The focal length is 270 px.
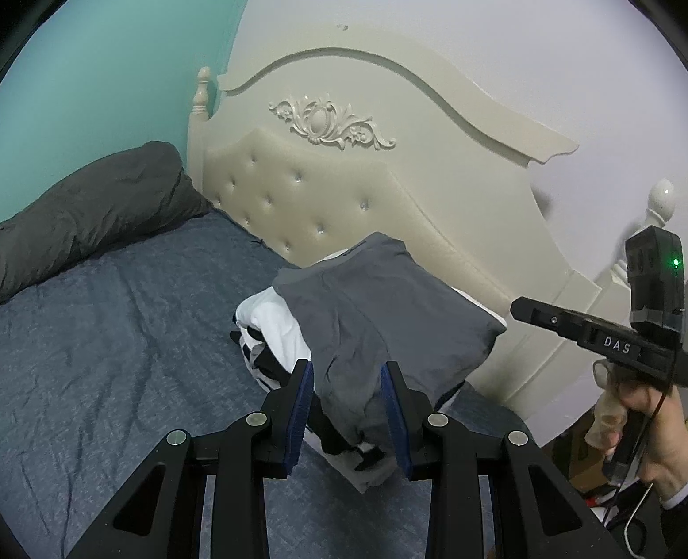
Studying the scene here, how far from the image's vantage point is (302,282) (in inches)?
12.18

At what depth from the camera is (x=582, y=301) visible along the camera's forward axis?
0.343 m

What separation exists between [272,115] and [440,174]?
478 mm

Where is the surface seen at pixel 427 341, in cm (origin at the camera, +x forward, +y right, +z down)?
(23.4, 7.6, 5.6)

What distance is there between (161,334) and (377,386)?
0.505 m

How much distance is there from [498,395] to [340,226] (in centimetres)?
52.6

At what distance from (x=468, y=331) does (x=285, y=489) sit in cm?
33.9

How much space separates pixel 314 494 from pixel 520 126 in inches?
25.40

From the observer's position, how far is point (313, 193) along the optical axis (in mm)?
615

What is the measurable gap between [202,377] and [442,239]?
513 mm

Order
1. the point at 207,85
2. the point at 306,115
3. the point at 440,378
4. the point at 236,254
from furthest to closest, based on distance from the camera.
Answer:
the point at 207,85
the point at 236,254
the point at 306,115
the point at 440,378

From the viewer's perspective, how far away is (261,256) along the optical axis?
0.739 m

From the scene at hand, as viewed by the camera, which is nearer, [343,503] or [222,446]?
[222,446]

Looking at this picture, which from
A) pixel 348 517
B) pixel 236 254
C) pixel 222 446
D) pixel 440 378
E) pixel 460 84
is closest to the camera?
pixel 222 446

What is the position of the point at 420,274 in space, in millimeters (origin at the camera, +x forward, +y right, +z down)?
(337, 96, -6)

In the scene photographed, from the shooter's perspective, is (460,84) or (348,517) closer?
(348,517)

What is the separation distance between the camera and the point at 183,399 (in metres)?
0.387

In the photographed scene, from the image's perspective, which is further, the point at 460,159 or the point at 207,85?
the point at 207,85

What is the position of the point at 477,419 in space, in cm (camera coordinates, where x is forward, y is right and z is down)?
(43.2, 25.8, 26.8)

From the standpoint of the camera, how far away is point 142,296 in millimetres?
537

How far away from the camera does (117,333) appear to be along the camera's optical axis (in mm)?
437

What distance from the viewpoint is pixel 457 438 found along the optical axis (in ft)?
0.214

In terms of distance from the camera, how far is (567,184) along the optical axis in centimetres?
36.7
